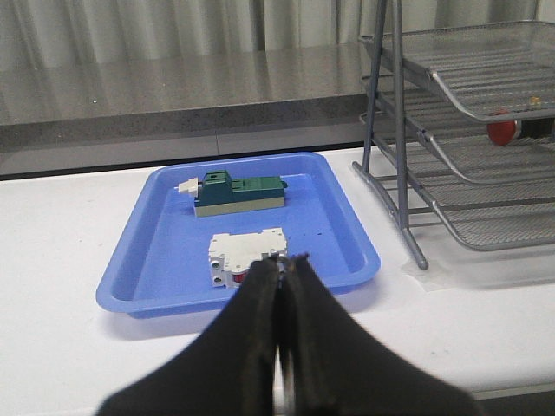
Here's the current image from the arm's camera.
> how far away is pixel (88, 277) from the white block at pixel (244, 254)
Use inches. Answer in JSON.
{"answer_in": 7.3}
> What's the camera's distance to the white block at pixel (244, 254) in inches? Answer in JSON.
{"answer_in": 16.3}
> Which has the larger depth value, pixel (150, 171) or pixel (172, 29)? Answer in JSON.
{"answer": "pixel (172, 29)"}
> how far away is pixel (139, 56) from pixel (75, 18)
Use inches. Answer in JSON.
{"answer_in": 7.2}
> Where along the depth axis is pixel (340, 18), counting from the camera in inches? Answer in JSON.
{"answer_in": 46.6}
